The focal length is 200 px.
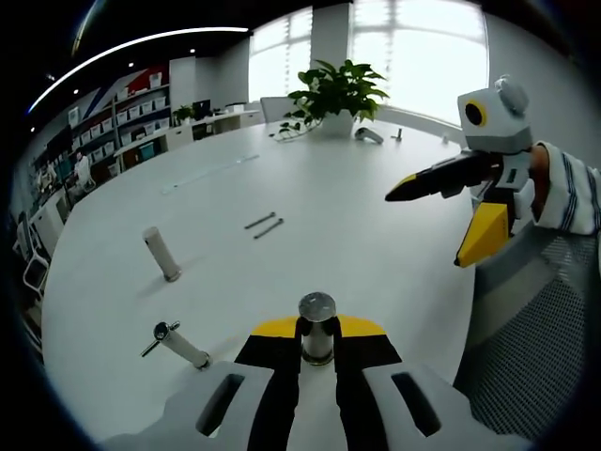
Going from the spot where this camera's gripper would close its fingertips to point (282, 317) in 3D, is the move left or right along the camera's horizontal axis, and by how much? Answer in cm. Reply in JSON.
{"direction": "left", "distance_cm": 3.2}

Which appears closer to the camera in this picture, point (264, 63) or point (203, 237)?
point (203, 237)

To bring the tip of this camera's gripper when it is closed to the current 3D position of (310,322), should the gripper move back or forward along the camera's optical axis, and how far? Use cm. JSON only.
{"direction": "back", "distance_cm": 2.0}

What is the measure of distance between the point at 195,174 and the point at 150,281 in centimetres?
35.3

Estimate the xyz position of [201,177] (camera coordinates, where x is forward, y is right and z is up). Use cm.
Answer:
(42.4, -27.8, 13.1)

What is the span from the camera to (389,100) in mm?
1914

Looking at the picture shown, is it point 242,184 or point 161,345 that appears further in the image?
point 242,184

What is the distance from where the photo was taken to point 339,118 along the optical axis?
0.73 meters

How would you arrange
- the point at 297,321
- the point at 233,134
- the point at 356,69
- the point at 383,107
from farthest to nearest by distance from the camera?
the point at 383,107 > the point at 233,134 > the point at 356,69 > the point at 297,321

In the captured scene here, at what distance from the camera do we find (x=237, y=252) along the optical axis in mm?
231

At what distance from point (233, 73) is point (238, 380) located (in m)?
5.28

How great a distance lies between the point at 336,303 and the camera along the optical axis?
180 millimetres

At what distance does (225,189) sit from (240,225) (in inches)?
5.43

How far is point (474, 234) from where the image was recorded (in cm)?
9.2

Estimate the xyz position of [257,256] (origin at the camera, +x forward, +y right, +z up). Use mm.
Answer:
(226, -66, -32)

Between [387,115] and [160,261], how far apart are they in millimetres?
2551

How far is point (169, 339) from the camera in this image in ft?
0.28

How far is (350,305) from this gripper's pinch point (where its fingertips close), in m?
0.07

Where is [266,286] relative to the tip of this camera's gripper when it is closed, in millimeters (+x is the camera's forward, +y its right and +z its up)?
(78, -52, 1)

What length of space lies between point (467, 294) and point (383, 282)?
11.4cm

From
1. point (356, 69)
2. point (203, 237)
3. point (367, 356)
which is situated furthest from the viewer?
point (356, 69)

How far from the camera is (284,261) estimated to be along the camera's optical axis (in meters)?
0.22

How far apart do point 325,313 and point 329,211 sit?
221 mm

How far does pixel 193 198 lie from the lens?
1.104ft

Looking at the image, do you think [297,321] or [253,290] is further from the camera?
[253,290]

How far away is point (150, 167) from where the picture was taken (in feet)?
1.81

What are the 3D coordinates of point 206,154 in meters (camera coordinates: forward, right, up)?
(0.593, -0.381, 0.267)
